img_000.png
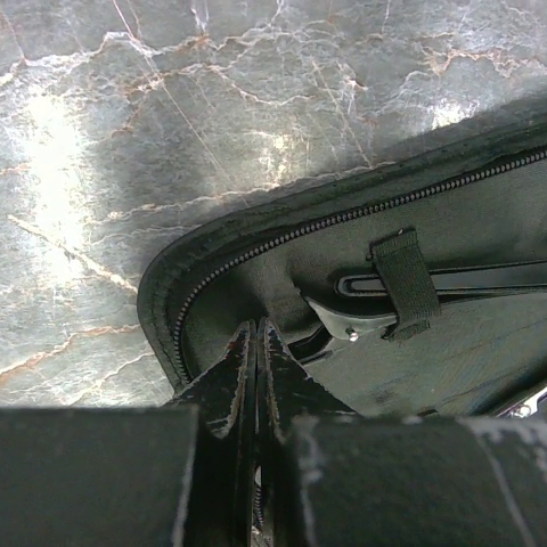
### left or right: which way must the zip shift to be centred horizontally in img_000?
left

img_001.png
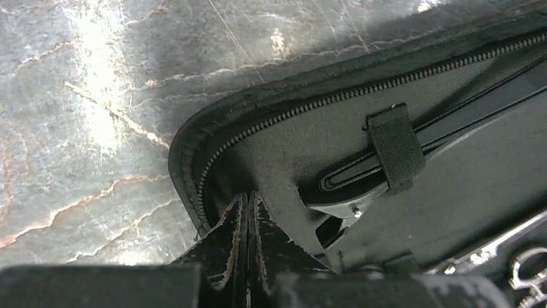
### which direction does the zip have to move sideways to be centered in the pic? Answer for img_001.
left

